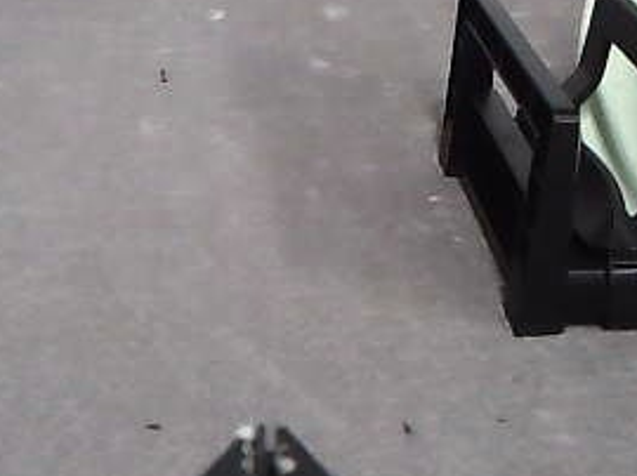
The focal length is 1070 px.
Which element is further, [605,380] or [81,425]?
[605,380]

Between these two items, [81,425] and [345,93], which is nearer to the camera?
[81,425]

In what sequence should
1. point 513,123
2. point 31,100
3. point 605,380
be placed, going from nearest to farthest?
point 605,380 < point 513,123 < point 31,100

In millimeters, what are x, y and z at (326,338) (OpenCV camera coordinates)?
(3, 32, 337)

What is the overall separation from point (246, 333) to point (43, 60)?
22.8 centimetres

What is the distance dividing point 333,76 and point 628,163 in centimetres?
15.1

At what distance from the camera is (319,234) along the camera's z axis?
1.269 feet

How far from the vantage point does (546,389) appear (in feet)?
1.051

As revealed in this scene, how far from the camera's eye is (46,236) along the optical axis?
37.7 cm

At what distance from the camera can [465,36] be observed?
0.409m

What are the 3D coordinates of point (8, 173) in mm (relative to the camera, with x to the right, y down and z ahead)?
(-121, -25, 412)

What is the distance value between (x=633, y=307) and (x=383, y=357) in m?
0.083

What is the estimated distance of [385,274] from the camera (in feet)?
1.204

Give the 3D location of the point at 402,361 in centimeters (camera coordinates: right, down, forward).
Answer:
(2.6, 3.8, 32.8)

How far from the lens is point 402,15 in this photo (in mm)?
568

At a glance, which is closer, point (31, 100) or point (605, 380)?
point (605, 380)

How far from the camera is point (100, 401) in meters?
0.307

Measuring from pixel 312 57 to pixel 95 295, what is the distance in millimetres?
211

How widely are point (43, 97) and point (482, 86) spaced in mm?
195

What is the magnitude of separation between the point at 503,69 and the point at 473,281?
0.235 feet

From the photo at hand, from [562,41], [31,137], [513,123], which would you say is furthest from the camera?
[562,41]

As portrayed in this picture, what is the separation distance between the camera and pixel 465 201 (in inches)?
16.23

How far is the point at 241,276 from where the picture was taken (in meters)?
0.362
